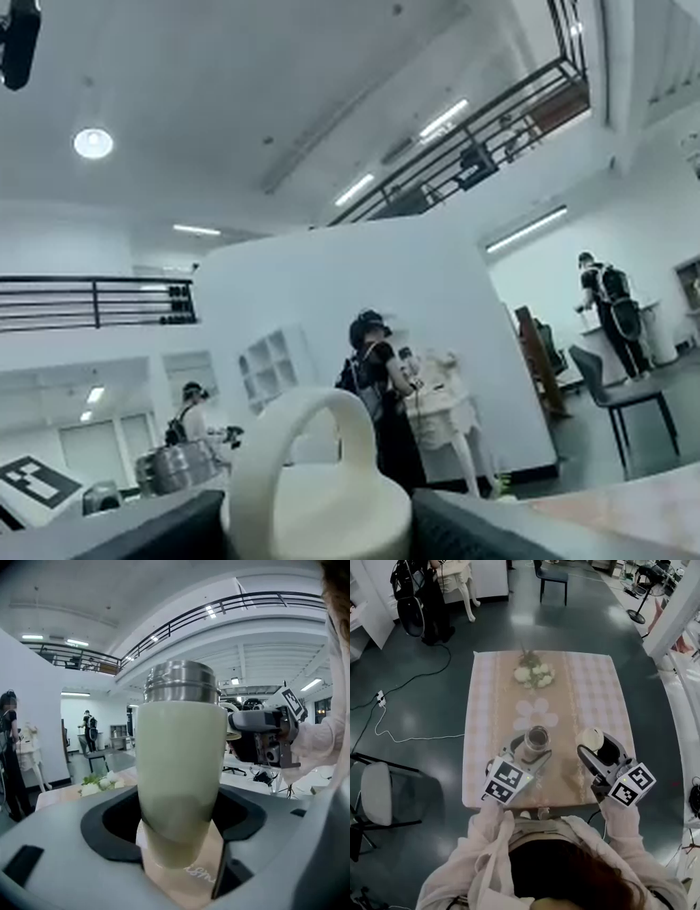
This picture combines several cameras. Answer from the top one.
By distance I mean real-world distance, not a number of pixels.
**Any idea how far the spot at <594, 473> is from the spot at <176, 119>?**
6.59 m

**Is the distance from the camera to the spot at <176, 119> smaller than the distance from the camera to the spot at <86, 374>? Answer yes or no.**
no

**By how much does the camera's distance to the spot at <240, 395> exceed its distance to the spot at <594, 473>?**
2.17 m

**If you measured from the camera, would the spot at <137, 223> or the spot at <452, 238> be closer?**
the spot at <452, 238>

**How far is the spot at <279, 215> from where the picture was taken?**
8.04 m

